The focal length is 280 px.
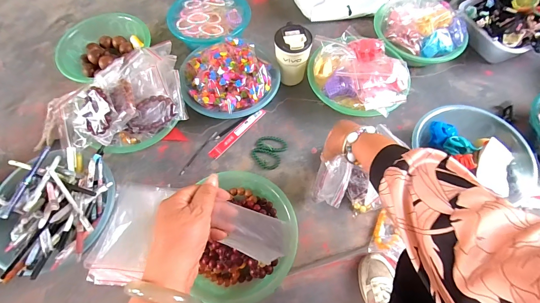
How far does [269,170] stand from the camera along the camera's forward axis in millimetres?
637

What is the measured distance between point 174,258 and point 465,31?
0.860 m

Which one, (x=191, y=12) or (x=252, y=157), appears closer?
(x=252, y=157)

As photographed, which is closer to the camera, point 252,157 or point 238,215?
point 238,215

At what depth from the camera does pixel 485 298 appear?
21.7 centimetres

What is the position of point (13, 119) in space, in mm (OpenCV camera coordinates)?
(-651, -80, 705)

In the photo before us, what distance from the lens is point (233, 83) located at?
636 millimetres

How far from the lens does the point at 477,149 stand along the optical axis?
59.7cm

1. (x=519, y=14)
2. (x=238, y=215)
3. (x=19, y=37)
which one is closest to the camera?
(x=238, y=215)

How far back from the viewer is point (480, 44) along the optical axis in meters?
0.764

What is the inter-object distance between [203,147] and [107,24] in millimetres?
488

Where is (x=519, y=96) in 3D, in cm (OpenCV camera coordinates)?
(64.7, -14.2, 71.8)

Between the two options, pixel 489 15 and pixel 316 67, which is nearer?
pixel 316 67

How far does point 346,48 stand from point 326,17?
232 millimetres

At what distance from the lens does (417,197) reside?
0.310 meters

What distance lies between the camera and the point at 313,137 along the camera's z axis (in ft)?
2.200

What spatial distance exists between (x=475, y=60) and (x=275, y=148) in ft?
2.083

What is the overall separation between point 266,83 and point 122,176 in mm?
396

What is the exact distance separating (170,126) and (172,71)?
128mm

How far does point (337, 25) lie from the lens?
2.768ft

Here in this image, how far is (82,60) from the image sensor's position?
2.449ft

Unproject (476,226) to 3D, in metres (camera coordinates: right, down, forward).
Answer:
(0.188, 0.068, 0.253)

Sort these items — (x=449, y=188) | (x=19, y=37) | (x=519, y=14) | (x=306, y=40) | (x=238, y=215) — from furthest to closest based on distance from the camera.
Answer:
(x=19, y=37), (x=519, y=14), (x=306, y=40), (x=238, y=215), (x=449, y=188)
